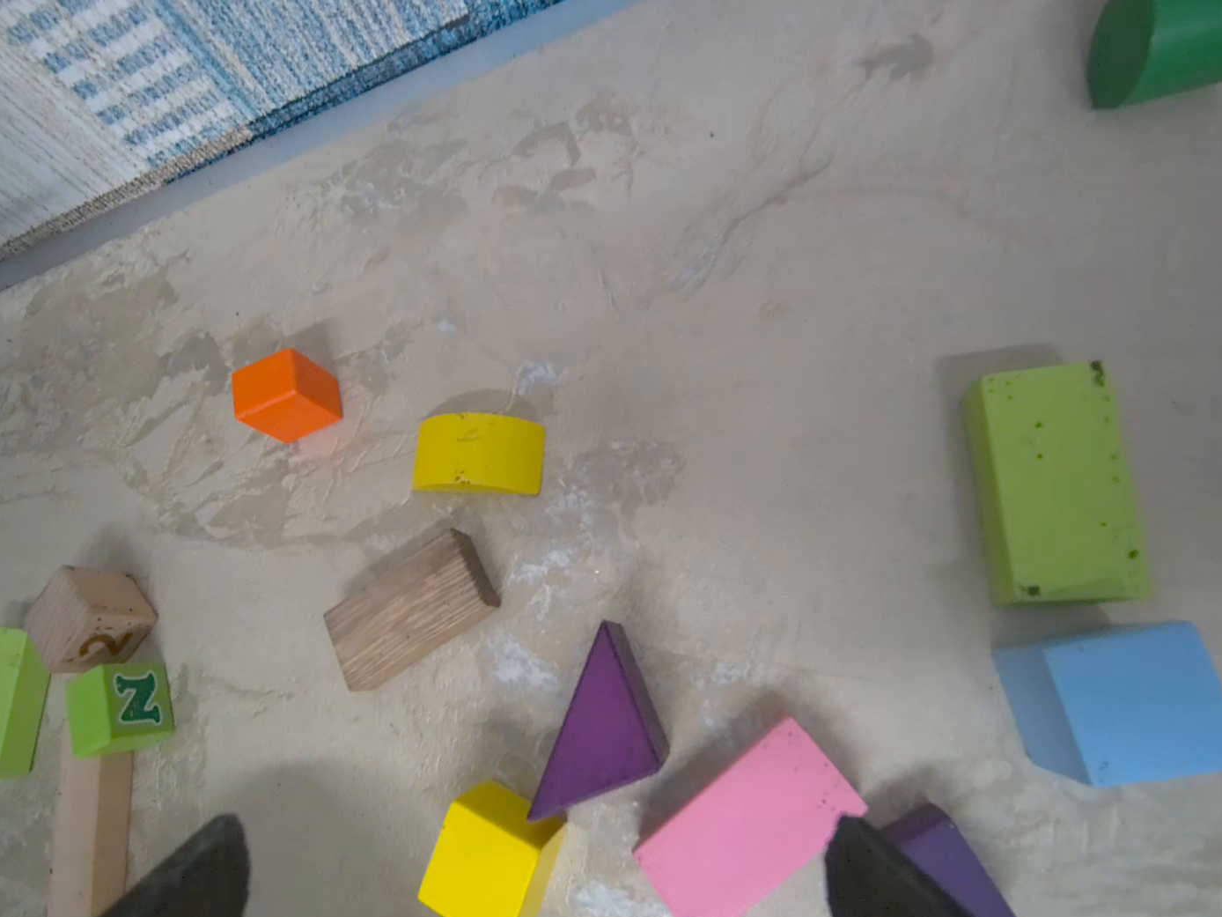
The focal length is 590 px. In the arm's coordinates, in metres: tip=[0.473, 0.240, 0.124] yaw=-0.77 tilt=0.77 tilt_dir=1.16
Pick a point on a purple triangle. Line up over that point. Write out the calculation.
Purple triangle: pixel (604, 723)
Where the gripper would land: (630, 789)
Error right in the picture ≈ -0.007 m
Error up in the picture ≈ 0.017 m
Picture right, in the arm's axes = (cos(yaw), sin(yaw)) = (cos(-0.77), sin(-0.77)) = (0.718, -0.696)
Picture up, in the arm's axes = (-sin(yaw), cos(yaw)) = (0.696, 0.718)
Move = error right × picture right + error up × picture up = -0.007 × (0.718, -0.696) + 0.017 × (0.696, 0.718) = (0.007, 0.017) m
Goal = tip + move = (0.473, 0.240) + (0.007, 0.017) = (0.480, 0.257) m
Distance to move = √(0.007² + 0.017²) = 0.018 m
Lined up already (within 0.02 m)? 0.018 < 0.02, so yes
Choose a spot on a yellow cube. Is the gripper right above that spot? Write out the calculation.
Yellow cube: pixel (492, 864)
Where the gripper would land: (630, 789)
Error right in the picture ≈ -0.041 m
Error up in the picture ≈ -0.021 m
Picture right, in the arm's axes = (cos(yaw), sin(yaw)) = (cos(-0.77), sin(-0.77)) = (0.718, -0.696)
Picture up, in the arm's axes = (-sin(yaw), cos(yaw)) = (0.696, 0.718)
Move = error right × picture right + error up × picture up = -0.041 × (0.718, -0.696) + (-0.021) × (0.696, 0.718) = (-0.044, 0.013) m
Goal = tip + move = (0.473, 0.240) + (-0.044, 0.013) = (0.429, 0.253) m
Distance to move = √((-0.044)² + 0.013²) = 0.046 m
Lined up (within 0.02 m)? 0.046 ≥ 0.02, so no
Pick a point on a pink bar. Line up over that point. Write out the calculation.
Pink bar: pixel (745, 829)
Where the gripper would land: (630, 789)
Error right in the picture ≈ 0.030 m
Error up in the picture ≈ -0.010 m
Picture right, in the arm's axes = (cos(yaw), sin(yaw)) = (cos(-0.77), sin(-0.77)) = (0.718, -0.696)
Picture up, in the arm's axes = (-sin(yaw), cos(yaw)) = (0.696, 0.718)
Move = error right × picture right + error up × picture up = 0.030 × (0.718, -0.696) + (-0.010) × (0.696, 0.718) = (0.015, -0.028) m
Goal = tip + move = (0.473, 0.240) + (0.015, -0.028) = (0.488, 0.212) m
Distance to move = √(0.015² + (-0.028)²) = 0.032 m
Lined up already (within 0.02 m)? 0.032 ≥ 0.02, so no
